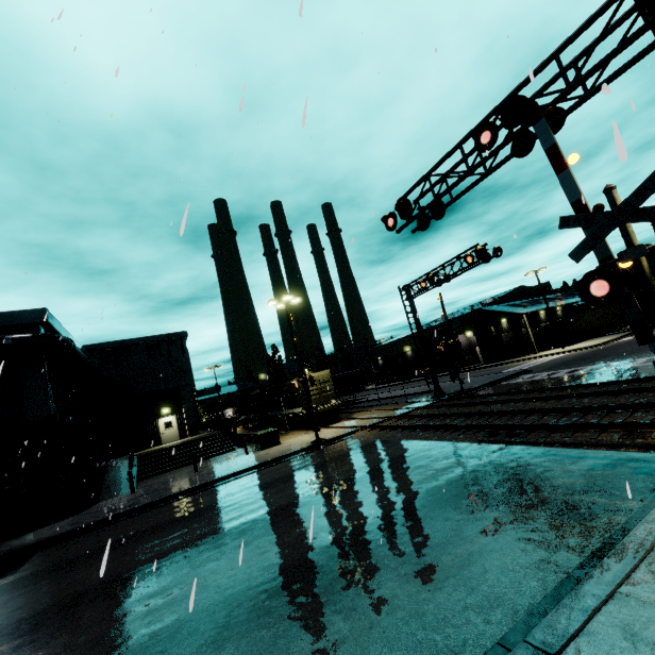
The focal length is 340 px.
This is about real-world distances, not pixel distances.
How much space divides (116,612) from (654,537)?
30.2 ft

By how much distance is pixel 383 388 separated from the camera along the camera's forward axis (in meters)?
61.4

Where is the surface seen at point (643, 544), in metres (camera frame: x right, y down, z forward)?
(4.04, 2.78, 4.25)

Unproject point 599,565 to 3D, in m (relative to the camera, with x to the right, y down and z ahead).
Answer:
(3.36, 2.94, 4.11)

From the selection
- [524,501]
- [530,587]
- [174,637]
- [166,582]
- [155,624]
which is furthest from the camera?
[166,582]

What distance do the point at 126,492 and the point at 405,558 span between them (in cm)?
1917

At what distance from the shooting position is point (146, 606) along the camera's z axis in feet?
21.8

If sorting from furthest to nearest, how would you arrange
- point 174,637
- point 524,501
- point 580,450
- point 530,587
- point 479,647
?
point 580,450
point 524,501
point 174,637
point 530,587
point 479,647

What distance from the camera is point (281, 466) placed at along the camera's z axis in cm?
1661

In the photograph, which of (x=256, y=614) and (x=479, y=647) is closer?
(x=479, y=647)

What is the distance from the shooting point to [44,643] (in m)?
6.27

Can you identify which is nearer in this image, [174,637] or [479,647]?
[479,647]

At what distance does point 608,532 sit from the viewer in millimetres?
5139

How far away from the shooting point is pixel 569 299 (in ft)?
169

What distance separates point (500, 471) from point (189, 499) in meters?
12.7

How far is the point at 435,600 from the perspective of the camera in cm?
468

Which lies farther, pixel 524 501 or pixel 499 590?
pixel 524 501

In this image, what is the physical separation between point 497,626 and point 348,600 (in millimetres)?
2186

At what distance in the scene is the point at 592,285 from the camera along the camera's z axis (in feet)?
21.1

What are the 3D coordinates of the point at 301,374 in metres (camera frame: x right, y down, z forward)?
(-1.51, 2.82, 20.03)

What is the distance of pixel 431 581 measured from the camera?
5.11 meters

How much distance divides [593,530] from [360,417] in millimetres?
20579

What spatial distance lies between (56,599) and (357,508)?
745 cm
